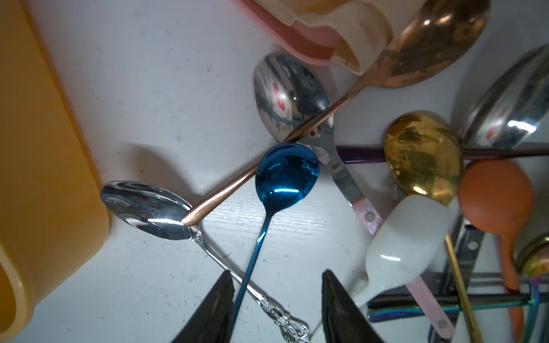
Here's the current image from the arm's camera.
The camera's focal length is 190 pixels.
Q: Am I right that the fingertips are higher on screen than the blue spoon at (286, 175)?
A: No
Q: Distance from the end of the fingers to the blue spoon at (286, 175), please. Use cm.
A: 5.0 cm
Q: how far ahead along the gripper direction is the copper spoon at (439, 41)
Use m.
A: 0.043 m
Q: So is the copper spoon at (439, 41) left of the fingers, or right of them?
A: Right
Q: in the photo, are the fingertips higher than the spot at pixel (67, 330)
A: Yes
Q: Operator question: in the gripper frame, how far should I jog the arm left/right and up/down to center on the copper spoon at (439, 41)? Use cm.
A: Right: 7.7 cm and up: 9.8 cm
